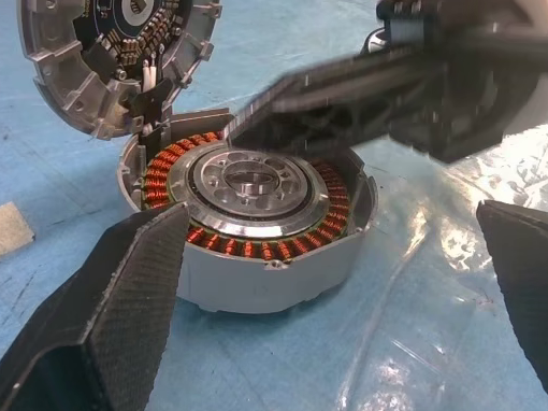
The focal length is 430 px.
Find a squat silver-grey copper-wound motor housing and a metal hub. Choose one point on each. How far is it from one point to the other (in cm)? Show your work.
Squat silver-grey copper-wound motor housing: at (120, 6), depth ~ 12.9 cm
Metal hub: at (251, 195), depth ~ 15.2 cm
Difference in the image plane ~ 7.0 cm
Depth difference = 15.2 - 12.9 = 2.3 cm
Distance = sqrt(difference in the image plane**2 + depth difference**2) = sqrt(7.0**2 + 2.3**2) = 7.4 cm
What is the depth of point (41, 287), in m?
0.146
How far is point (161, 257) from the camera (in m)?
0.085
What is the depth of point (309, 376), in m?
0.137
